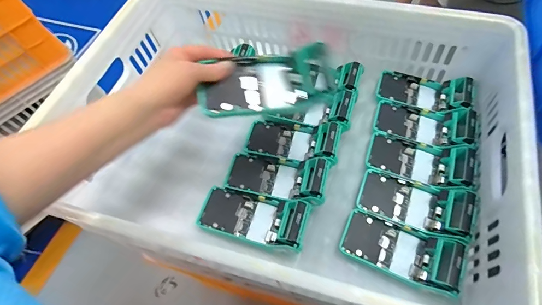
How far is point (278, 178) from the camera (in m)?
0.498
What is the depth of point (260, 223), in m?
0.467
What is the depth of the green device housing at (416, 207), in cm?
47.9
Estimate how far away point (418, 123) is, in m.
0.530
